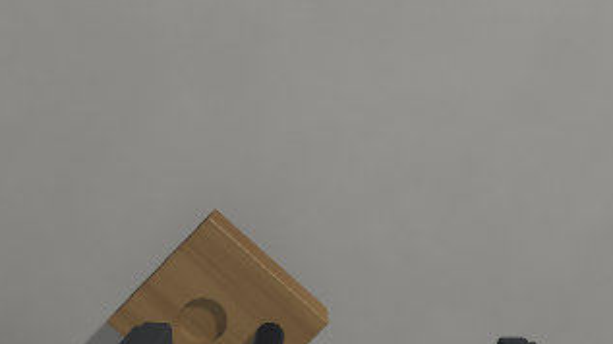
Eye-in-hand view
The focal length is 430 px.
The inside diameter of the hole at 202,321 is 2.0 centimetres.
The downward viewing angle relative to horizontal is 80°.
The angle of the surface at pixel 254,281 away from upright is 90°.
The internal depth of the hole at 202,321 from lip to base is 0.4 centimetres.
